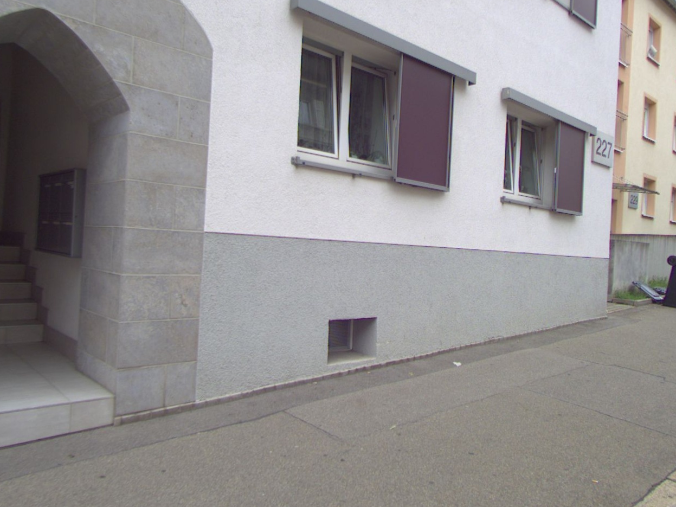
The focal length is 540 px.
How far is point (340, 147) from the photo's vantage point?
539cm

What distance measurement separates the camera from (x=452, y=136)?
20.1 feet

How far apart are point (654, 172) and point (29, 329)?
65.6 feet

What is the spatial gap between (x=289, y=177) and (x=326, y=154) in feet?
2.48

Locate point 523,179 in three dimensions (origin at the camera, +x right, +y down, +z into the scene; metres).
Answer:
(2.88, -1.11, 8.49)

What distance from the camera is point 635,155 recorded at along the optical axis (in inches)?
704

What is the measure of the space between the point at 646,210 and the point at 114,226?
1931 centimetres

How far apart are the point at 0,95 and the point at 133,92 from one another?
4.45 metres

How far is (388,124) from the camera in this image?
587 cm

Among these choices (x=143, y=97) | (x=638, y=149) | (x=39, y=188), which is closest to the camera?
(x=143, y=97)

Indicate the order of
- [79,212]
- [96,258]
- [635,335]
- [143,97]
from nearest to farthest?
[143,97], [96,258], [79,212], [635,335]

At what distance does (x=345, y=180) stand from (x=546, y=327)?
4.27 metres

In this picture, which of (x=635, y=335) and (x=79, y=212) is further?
(x=635, y=335)

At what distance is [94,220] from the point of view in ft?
13.3

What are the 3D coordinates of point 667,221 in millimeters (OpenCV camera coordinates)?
(12123, -1152, 20328)

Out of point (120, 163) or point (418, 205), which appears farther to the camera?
point (418, 205)

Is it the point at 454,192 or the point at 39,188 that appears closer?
the point at 39,188

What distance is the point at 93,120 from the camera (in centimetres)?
407

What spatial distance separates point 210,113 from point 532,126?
577 centimetres

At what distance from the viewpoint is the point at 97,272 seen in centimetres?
397

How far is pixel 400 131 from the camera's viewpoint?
17.8 feet

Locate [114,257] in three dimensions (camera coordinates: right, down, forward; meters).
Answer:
(-1.59, 0.03, 3.77)

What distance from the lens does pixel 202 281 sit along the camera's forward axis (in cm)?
406
